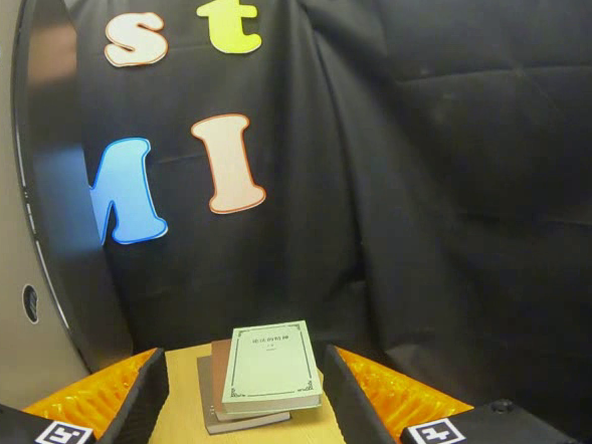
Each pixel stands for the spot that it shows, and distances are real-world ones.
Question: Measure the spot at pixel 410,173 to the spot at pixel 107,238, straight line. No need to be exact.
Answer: Around 78 centimeters.

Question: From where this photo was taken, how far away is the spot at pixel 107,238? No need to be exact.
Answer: Maybe 69 centimeters.

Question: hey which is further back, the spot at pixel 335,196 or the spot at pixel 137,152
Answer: The farther one is the spot at pixel 335,196.

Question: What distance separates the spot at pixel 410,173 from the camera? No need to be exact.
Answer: Close to 76 centimeters.

